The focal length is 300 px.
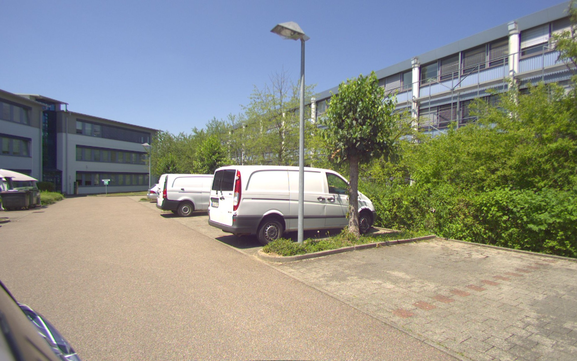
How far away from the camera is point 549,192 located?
6526 mm

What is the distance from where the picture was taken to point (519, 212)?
21.6 ft

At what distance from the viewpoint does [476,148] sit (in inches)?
324

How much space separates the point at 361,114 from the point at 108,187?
43809mm

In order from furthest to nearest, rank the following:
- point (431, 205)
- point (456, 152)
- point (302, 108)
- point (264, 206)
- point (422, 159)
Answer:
point (422, 159)
point (456, 152)
point (431, 205)
point (264, 206)
point (302, 108)

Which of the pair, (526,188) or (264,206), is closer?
(264,206)

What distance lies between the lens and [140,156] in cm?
4717

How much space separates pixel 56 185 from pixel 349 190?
39137 mm

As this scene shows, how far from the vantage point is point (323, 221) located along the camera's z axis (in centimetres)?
785

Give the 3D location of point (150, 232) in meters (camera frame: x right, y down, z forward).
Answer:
(-4.09, 1.56, 9.17)

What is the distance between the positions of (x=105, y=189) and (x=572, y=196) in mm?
46583

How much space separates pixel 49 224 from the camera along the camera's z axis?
11.5 metres

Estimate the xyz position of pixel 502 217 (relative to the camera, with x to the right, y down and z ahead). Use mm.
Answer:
(5036, 850, 6909)

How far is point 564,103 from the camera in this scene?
7.16 metres

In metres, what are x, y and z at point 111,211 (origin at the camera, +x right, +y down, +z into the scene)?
(-9.71, 1.74, 16.89)

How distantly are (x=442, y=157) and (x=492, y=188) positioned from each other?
2.72 metres

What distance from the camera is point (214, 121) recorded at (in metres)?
35.9

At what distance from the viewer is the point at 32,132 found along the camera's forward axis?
31.8m

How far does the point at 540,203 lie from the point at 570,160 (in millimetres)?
2345

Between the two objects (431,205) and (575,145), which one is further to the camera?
(431,205)

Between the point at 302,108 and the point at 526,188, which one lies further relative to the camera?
the point at 526,188

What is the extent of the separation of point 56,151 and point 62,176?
9.95 feet

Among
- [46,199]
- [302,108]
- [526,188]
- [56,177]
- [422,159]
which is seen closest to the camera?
[302,108]
